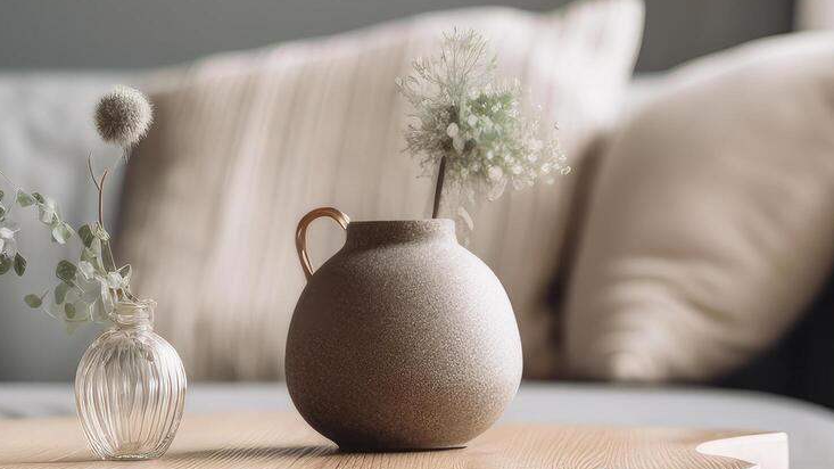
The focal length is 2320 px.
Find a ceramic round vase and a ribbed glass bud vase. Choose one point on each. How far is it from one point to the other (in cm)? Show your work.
Ceramic round vase: pixel (399, 338), depth ≈ 104.8 cm
Ribbed glass bud vase: pixel (131, 387), depth ≈ 106.0 cm
Gap across the image ≈ 12.4 cm
Depth gap = 106.0 - 104.8 = 1.2 cm
Distance = √(gap across the image² + depth gap²) = √(12.4² + 1.2²) = 12.5 cm
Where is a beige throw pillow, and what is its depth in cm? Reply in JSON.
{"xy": [346, 163], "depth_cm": 187.3}
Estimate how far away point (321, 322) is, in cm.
106.8
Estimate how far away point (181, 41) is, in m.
2.283
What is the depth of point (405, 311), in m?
1.055
